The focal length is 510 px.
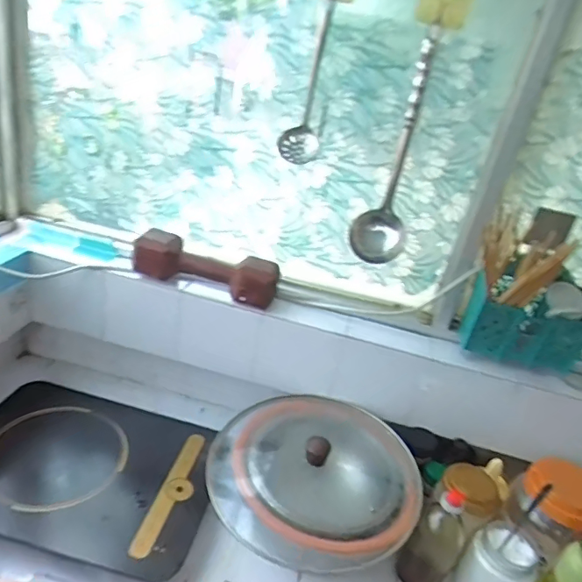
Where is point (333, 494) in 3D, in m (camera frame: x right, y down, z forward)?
(0.063, 0.303, 0.755)

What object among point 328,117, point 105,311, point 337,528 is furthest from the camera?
point 105,311

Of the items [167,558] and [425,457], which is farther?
[425,457]

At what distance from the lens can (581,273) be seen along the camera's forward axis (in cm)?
86.9

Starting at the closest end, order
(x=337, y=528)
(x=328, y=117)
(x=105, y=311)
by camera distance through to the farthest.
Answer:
(x=337, y=528), (x=328, y=117), (x=105, y=311)

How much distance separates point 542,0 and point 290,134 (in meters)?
0.417

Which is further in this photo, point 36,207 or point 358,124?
point 36,207

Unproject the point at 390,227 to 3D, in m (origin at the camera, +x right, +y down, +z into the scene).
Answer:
(0.169, -0.108, 0.862)

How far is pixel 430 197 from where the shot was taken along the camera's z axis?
868 millimetres

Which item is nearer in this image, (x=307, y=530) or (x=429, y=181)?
(x=307, y=530)

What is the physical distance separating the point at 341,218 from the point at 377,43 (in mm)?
286

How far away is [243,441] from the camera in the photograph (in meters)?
0.832

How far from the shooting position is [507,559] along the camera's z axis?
71.4 cm

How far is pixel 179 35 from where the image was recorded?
828mm

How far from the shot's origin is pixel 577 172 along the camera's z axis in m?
0.831

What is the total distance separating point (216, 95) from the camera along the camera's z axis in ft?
2.842

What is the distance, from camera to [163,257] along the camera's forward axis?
876mm

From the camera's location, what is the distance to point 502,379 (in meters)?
0.862

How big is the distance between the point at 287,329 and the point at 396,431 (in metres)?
0.257

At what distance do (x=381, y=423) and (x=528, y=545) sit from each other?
27.5cm

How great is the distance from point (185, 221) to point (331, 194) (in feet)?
0.950

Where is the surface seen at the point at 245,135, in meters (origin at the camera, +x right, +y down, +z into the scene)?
(-0.079, -0.271, 0.884)

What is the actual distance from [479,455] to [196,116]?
2.641 feet
